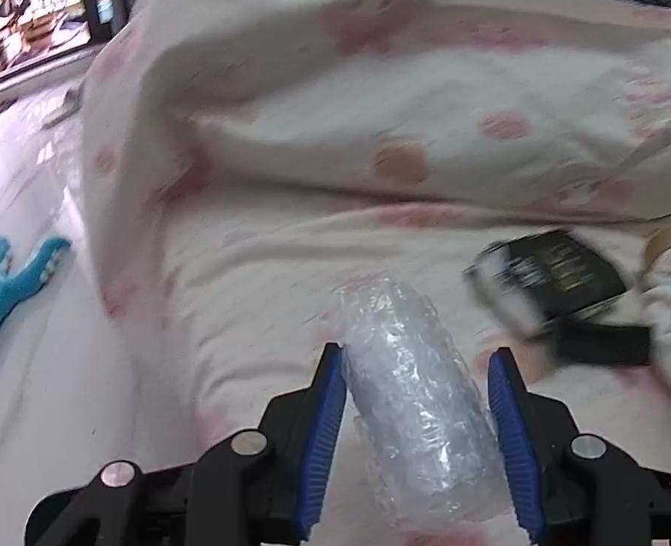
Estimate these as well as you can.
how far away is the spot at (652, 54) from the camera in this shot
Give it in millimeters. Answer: 226 mm
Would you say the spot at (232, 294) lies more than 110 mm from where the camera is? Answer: Yep
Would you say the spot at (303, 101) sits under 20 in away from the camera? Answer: Yep
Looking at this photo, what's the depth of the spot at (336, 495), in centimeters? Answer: 16.3 cm
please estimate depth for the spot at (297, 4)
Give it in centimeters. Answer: 23.3 cm
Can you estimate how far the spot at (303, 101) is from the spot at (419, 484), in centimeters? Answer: 22.4 cm
